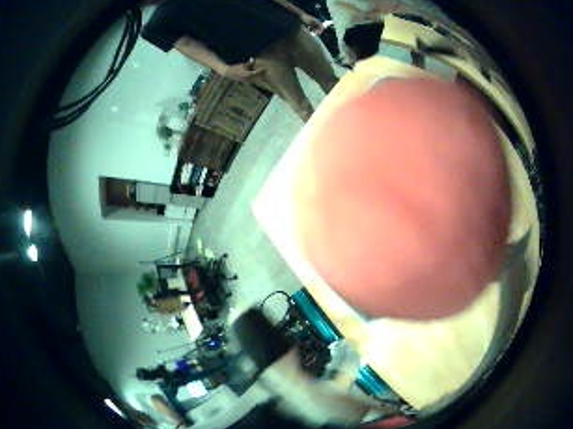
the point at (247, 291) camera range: 1.70 meters
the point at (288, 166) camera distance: 0.37 meters
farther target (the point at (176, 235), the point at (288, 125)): The point at (176, 235)
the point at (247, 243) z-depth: 1.74 meters
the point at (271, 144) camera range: 1.60 meters
